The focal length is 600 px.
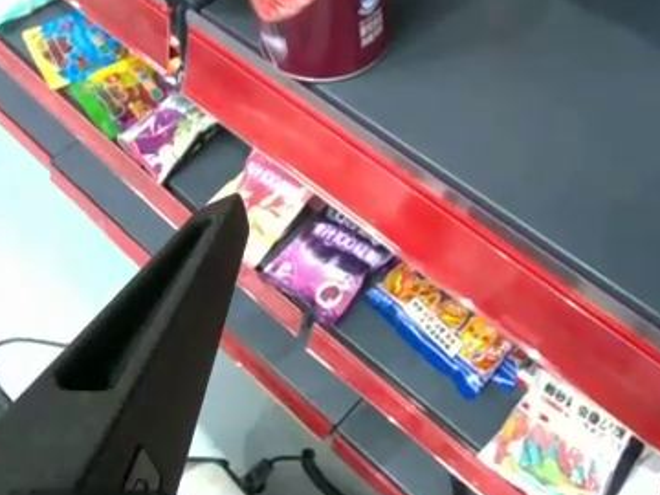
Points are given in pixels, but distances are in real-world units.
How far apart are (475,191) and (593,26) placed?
12.8 cm

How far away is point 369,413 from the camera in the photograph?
1.01 metres

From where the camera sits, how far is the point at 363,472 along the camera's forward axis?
0.99 metres

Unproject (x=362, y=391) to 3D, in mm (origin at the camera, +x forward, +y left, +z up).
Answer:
(676, -38, -160)

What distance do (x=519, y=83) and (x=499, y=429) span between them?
41.3 centimetres

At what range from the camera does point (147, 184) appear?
0.83 metres

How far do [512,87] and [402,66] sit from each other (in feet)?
0.18

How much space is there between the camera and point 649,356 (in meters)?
0.21

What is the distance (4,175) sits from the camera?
1.48m

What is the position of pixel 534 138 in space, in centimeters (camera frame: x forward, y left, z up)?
(26.4, -9.3, 4.9)

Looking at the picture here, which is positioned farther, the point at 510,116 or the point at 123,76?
the point at 123,76

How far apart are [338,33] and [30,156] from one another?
139.6 centimetres

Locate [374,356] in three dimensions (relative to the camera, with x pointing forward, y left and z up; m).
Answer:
(0.650, -0.050, -0.117)

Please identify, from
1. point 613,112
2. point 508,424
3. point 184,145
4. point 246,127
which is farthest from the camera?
point 184,145

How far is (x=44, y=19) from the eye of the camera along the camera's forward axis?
1.01 metres

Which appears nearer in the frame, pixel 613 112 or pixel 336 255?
pixel 613 112

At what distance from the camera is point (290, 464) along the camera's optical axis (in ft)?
3.61

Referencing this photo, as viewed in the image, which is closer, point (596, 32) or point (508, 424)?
point (596, 32)

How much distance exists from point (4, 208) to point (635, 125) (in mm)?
1451

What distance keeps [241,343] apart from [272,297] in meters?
0.41

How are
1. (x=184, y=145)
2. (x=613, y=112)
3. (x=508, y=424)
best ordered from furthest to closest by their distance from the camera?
(x=184, y=145), (x=508, y=424), (x=613, y=112)

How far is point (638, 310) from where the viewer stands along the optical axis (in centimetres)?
21.6

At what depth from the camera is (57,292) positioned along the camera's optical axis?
133.9 centimetres
